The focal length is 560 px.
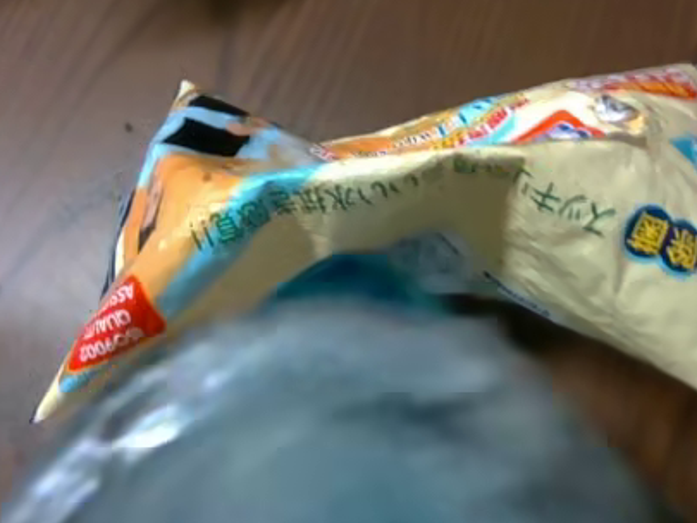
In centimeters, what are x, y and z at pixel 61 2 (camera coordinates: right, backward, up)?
(-14.2, -28.3, 12.9)

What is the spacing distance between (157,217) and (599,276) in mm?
103

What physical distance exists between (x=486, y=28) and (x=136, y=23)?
0.163 meters

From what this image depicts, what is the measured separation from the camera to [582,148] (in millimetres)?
114

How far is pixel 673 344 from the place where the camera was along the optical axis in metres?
0.118

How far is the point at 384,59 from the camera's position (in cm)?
23.5

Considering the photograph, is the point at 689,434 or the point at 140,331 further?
the point at 689,434

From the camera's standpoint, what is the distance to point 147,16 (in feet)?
0.883

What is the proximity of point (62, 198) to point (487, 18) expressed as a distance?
7.80 inches

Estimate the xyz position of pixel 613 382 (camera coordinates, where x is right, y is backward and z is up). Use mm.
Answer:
(89, -181, -41)

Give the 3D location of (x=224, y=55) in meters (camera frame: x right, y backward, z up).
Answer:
(-0.055, -0.253, 0.092)

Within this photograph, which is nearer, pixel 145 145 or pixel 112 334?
pixel 112 334

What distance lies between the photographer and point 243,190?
12.0 cm

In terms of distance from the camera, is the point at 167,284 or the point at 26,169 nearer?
the point at 167,284

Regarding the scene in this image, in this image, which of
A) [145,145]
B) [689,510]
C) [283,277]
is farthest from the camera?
[145,145]

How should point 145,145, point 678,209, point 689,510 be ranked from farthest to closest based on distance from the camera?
point 145,145 → point 689,510 → point 678,209

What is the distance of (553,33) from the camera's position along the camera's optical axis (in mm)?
221

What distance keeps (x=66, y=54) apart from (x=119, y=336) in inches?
7.85

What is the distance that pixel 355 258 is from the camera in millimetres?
139

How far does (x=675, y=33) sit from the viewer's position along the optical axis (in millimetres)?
210

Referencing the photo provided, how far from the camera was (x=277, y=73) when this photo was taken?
244 millimetres

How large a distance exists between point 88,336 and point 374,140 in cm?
11.6

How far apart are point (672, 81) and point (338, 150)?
0.108 metres
